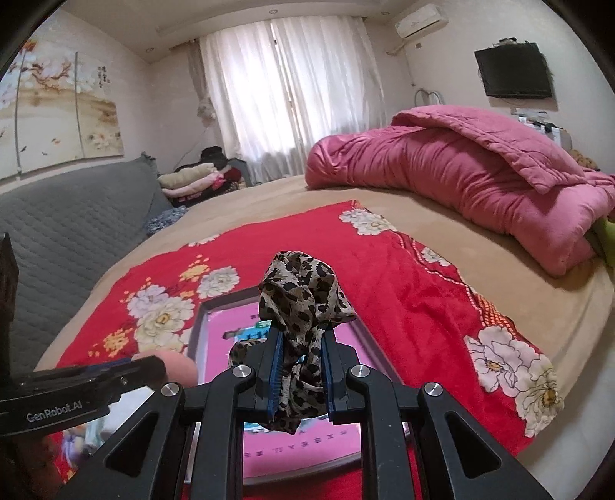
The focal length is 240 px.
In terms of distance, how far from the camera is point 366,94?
2.478 metres

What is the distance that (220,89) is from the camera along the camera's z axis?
214.0cm

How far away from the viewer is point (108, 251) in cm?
89.5

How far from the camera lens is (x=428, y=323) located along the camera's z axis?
27.3 cm

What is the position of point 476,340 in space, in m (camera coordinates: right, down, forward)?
(0.219, 0.097, 0.231)

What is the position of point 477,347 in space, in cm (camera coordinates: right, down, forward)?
(21.7, 10.4, 22.3)

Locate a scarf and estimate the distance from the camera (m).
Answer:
(303, 292), 0.110 m

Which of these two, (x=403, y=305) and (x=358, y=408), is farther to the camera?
(x=403, y=305)

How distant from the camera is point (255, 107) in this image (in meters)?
2.336

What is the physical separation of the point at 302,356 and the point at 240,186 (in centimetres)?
233.5

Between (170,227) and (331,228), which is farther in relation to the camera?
(170,227)

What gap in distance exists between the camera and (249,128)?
2.444m

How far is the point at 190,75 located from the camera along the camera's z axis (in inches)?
79.92

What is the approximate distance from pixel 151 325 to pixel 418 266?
1.752 feet

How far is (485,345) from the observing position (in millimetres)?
218

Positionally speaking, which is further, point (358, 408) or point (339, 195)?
point (339, 195)

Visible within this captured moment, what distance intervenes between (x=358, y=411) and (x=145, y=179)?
77.84 inches

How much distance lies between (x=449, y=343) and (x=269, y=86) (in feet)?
9.995
